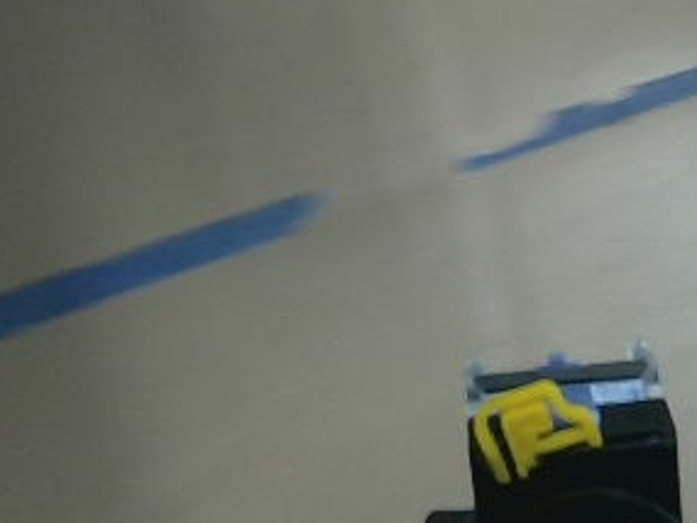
Say which is nearer to the lens: point (453, 438) or point (64, 296).

point (64, 296)

Report the depth value at point (527, 304). No need to be exact.

0.36 m

I need to know if point (52, 216) is closer than 0.12 m to the camera.

no

Camera distance of point (588, 375)? No need to be exact.

0.17 m

